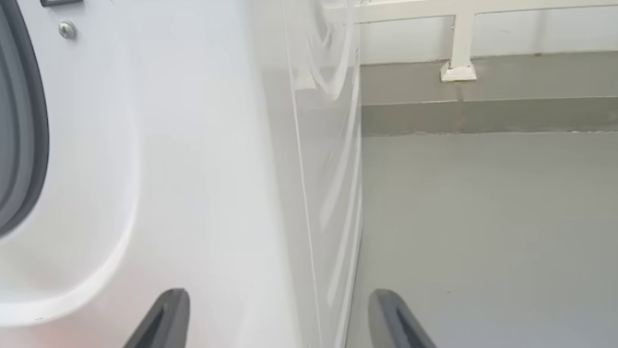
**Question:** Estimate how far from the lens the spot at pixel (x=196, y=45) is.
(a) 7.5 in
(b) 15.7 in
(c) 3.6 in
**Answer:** a

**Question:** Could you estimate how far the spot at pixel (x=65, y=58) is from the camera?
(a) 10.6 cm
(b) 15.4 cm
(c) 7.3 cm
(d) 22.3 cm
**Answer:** d

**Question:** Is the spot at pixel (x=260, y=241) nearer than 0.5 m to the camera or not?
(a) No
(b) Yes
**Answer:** b

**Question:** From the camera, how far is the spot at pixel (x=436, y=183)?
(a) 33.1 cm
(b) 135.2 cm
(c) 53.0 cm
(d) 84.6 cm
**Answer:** d

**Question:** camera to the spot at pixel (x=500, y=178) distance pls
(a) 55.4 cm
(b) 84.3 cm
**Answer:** b

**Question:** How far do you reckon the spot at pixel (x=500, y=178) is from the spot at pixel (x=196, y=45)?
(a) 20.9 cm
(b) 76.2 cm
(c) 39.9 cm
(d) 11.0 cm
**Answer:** b

